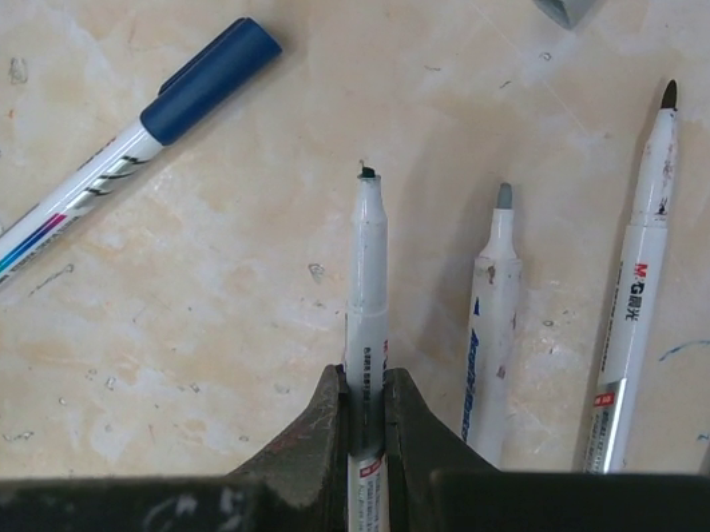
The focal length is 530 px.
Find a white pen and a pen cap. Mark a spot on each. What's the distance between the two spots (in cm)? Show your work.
White pen: at (643, 251), depth ≈ 13.4 cm
Pen cap: at (242, 48), depth ≈ 13.2 cm
Difference in the image plane ≈ 11.5 cm
Depth difference = 13.4 - 13.2 = 0.2 cm
Straight-line distance = √(difference in the image plane² + depth difference²) = √(11.5² + 0.2²) = 11.5 cm
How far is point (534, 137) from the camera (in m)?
0.139
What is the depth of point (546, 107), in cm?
13.8
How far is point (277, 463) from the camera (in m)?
0.082
